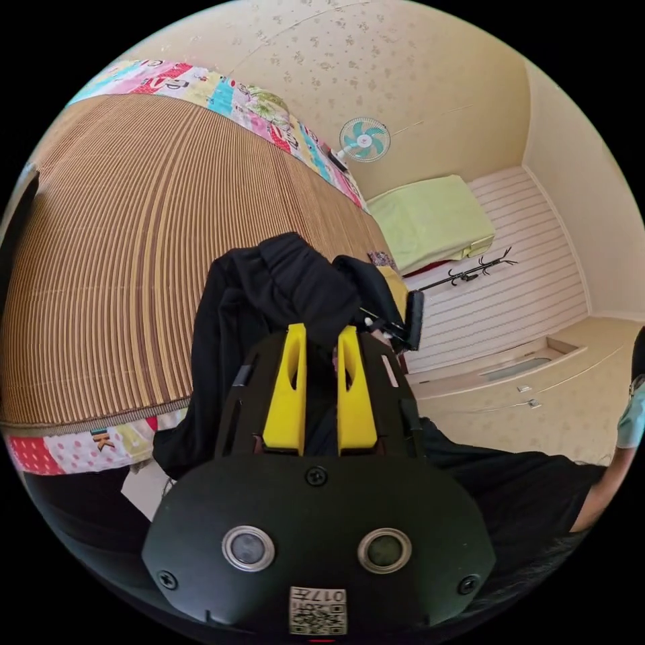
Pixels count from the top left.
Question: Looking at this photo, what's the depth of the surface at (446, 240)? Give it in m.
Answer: Estimated at 1.517 metres.

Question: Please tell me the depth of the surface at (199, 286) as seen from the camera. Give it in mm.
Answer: Roughly 221 millimetres.

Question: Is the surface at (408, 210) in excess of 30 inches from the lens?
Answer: Yes

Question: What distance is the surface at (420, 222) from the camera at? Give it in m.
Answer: Its depth is about 1.584 metres.

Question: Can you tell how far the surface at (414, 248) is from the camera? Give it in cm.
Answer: That's 166.8 centimetres.

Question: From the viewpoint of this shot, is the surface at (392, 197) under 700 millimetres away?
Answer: No

